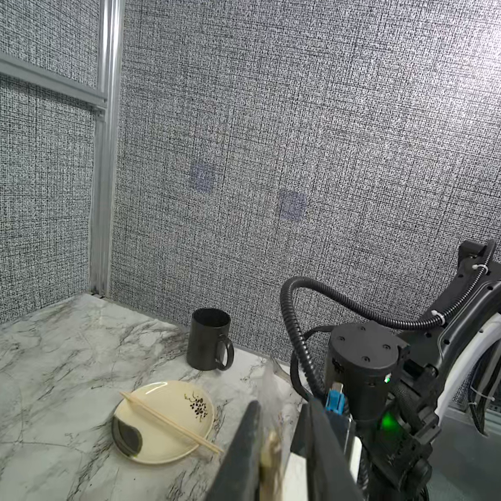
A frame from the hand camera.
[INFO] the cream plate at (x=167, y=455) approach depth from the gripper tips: 172 millimeters
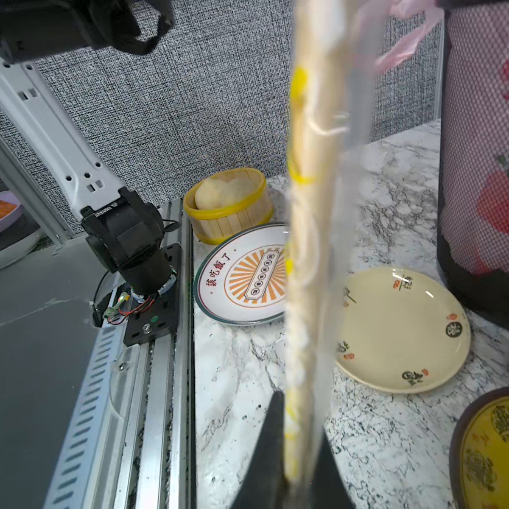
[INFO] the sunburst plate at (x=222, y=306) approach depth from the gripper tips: 257 millimeters
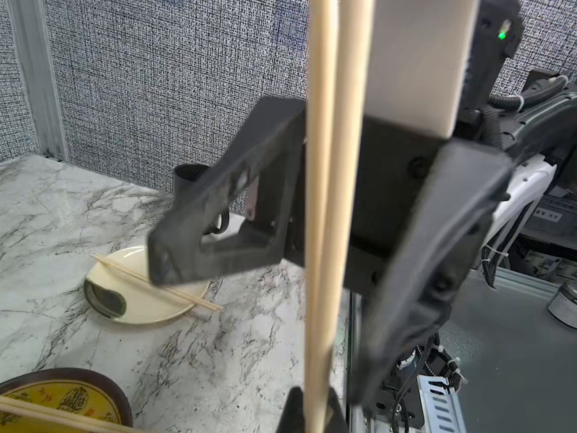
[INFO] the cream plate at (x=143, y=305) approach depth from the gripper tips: 235 millimeters
